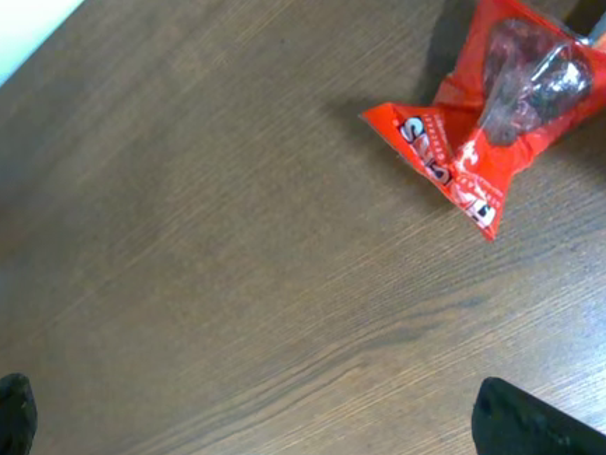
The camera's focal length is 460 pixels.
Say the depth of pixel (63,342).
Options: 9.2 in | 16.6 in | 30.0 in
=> 16.6 in
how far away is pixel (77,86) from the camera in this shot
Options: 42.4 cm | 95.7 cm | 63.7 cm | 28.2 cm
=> 42.4 cm
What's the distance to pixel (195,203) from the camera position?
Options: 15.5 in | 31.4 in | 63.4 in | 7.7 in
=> 15.5 in
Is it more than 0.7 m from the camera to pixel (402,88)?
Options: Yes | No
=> No
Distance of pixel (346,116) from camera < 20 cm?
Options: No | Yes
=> No
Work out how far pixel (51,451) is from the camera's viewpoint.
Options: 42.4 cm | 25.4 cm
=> 42.4 cm
